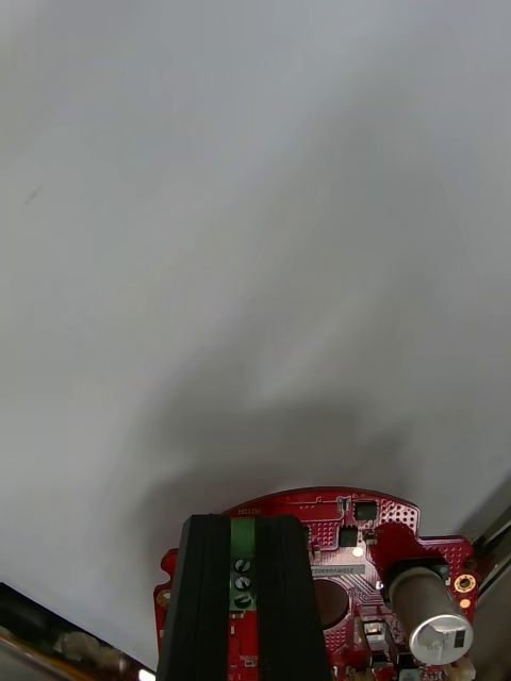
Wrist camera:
Question: Guess how far the round red circuit board at x=352, y=544 is from the lens. Give it in centimeters.
Answer: 11.6

Question: From the camera, how far is the surface at x=430, y=355 in centimeters?
Answer: 13.0

Question: how far apart the surface at x=475, y=106 and the round red circuit board at x=352, y=544
Give it in centimeters.
Answer: 12.8

Question: Tell me the distance from the camera to the surface at x=395, y=554. Give it in centimeters.
Answer: 11.7

Question: Checking: how far is the surface at x=377, y=140 from my camera right now in centimeters?
Answer: 11.5

Question: How far do you reckon the surface at x=130, y=344 is from the surface at x=395, y=554 in centimeters?
Answer: 9.5

